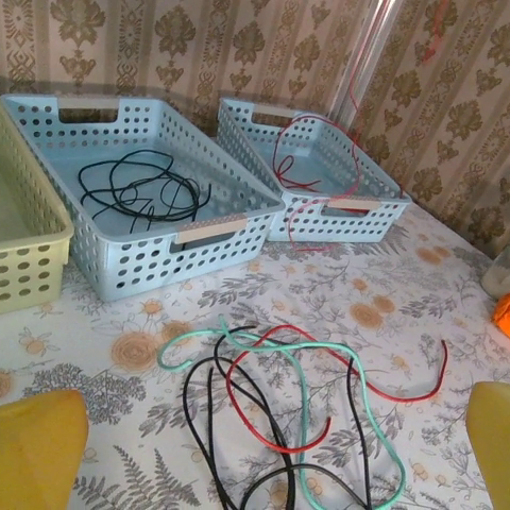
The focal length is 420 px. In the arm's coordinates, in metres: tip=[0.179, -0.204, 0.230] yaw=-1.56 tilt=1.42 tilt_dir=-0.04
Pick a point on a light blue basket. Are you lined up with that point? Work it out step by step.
Light blue basket: pixel (123, 265)
Going straight down, the gripper lands: below the image
Error right in the image ≈ -0.085 m
Error up in the image ≈ 0.232 m
Image right, in the arm's axes = (cos(yaw), sin(yaw)) = (cos(-1.56), sin(-1.56)) = (0.011, -1.000)
Image up, in the arm's axes = (-sin(yaw), cos(yaw)) = (1.000, 0.011)
Move = error right · image right + error up · image up = -0.085 · (0.011, -1.000) + 0.232 · (1.000, 0.011) = (0.231, 0.088) m
New position = tip + move = (0.179, -0.204) + (0.231, 0.088) = (0.410, -0.116) m
Length of the move = √(0.231² + 0.088²) = 0.247 m
Lined up (within 0.02 m)? 0.247 ≥ 0.02, so no
